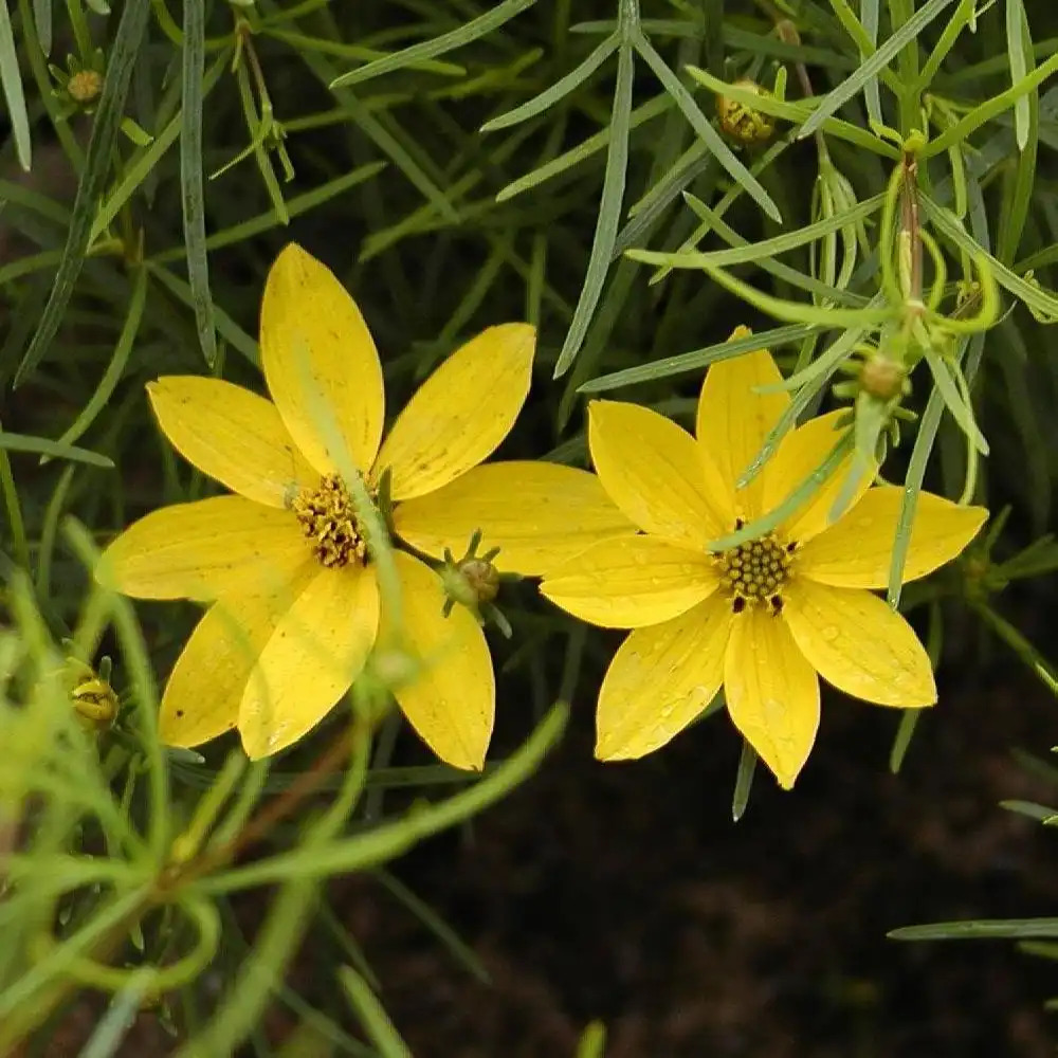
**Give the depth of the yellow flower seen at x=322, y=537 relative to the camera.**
208 mm

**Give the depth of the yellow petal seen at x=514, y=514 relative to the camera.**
204 mm

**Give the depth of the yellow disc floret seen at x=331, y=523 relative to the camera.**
209 mm

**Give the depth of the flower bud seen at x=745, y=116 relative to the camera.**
199 mm

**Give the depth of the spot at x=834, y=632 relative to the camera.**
201 mm

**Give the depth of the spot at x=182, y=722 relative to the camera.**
203 mm

